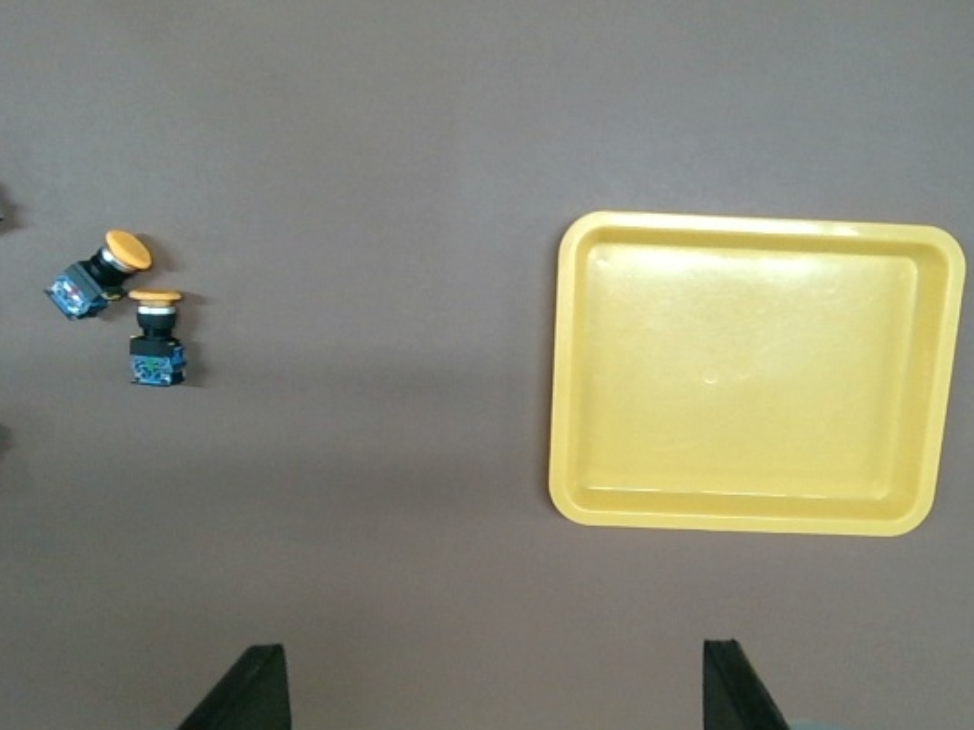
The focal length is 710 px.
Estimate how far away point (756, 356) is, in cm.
60.7
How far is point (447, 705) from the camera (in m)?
0.664
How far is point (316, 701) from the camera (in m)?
0.664
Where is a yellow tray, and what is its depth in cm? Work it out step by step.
Position in the image: (757, 378)
Edges: (554, 366), (949, 384)
Apparent size = √((949 − 554)² + (384 − 366)²) = 395 px
Real size ≈ 33.2 cm
Distance = focal length × real size / apparent size = 710 × 33.2 / 395 = 59.7 cm
